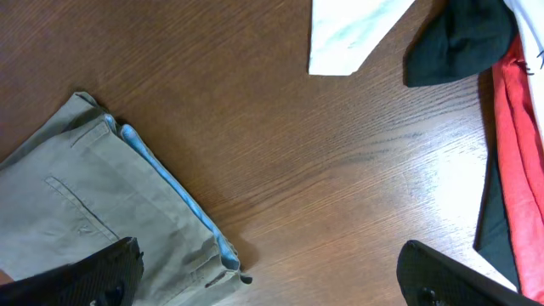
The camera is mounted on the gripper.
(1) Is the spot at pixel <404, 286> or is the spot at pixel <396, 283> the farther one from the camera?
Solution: The spot at pixel <396, 283>
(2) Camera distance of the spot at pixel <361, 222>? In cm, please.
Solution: 30.7 cm
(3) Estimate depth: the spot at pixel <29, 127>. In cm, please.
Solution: 31.5 cm
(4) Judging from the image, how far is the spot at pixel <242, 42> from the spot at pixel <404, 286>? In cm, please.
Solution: 23.3 cm
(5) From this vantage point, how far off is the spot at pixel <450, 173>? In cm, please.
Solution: 27.8 cm
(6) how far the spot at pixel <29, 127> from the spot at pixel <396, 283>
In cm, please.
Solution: 47.0 cm
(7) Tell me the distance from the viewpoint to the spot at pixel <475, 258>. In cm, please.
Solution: 30.8 cm
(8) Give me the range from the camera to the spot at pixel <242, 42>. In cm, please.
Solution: 25.8 cm
